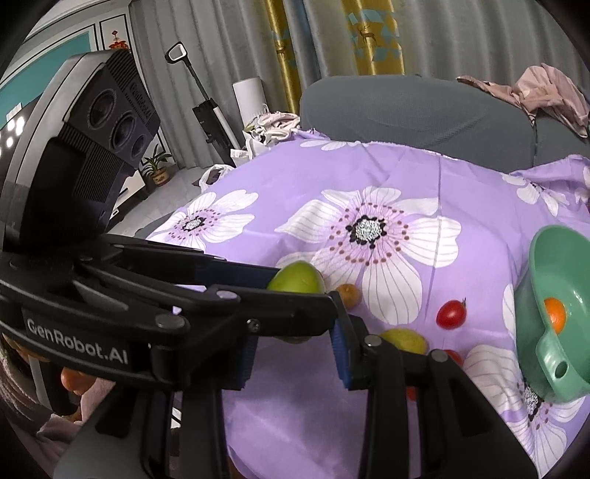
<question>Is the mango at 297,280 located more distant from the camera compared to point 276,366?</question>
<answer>Nope.</answer>
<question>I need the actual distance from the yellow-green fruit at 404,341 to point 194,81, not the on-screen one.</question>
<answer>78.5in.</answer>
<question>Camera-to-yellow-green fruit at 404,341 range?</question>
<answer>5.9in.</answer>
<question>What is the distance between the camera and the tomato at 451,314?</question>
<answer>6.4in.</answer>
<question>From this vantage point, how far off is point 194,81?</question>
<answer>52.2in.</answer>
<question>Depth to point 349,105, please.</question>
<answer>23.2in.</answer>
